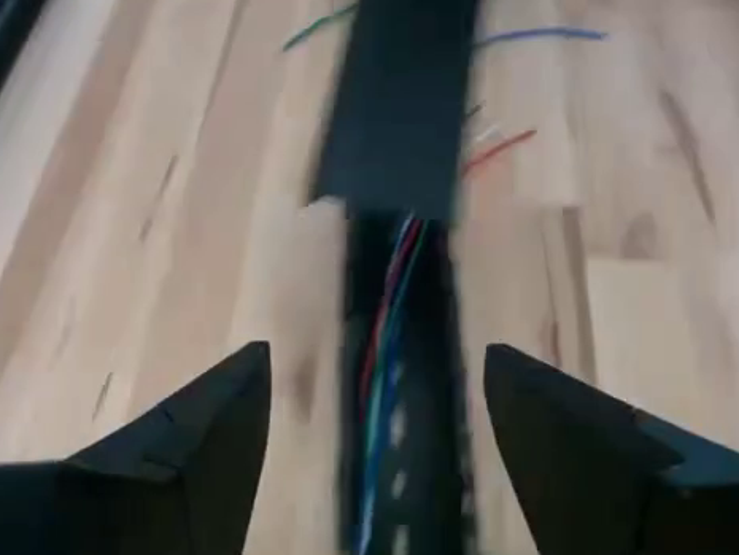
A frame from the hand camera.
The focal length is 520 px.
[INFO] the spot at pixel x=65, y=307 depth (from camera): 25.2 centimeters
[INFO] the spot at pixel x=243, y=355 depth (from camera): 9.7 centimeters
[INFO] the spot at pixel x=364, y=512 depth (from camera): 21.6 centimeters
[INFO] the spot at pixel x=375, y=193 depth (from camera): 28.4 centimeters
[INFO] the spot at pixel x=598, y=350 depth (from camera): 25.0 centimeters
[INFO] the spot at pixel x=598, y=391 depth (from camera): 8.4 centimeters
